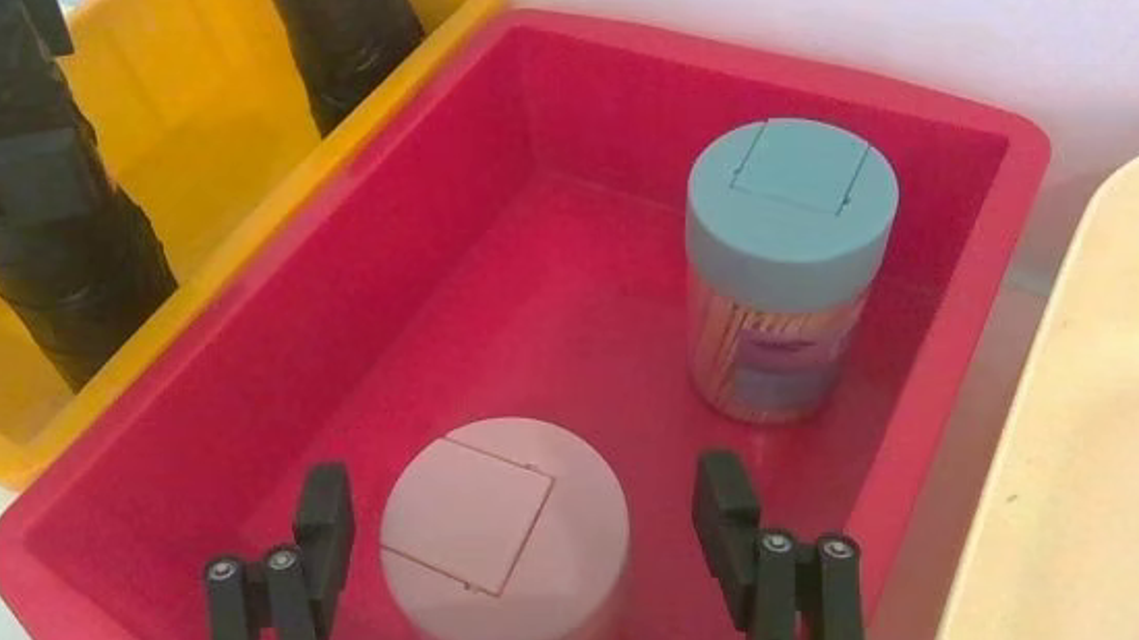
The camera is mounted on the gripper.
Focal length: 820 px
The width across the blue-grey-lidded jar at (792, 255) works out to 5 cm.
Seen from the camera, of the blue-grey-lidded jar at (792, 255) and the pink-lidded jar at (504, 535) the further one is the blue-grey-lidded jar.
